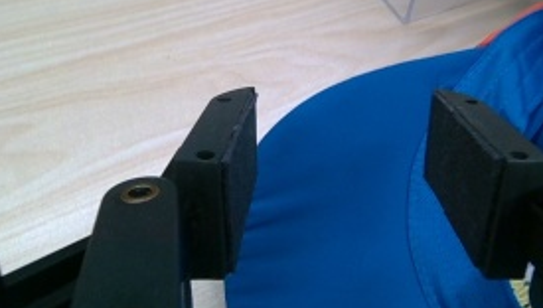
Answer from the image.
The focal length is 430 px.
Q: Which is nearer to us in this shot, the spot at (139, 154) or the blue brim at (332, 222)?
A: The blue brim at (332, 222).
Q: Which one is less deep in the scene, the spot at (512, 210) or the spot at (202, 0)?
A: The spot at (512, 210).
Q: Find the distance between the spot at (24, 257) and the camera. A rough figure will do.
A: 169 mm.
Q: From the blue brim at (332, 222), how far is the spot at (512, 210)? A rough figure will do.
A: 82 mm.
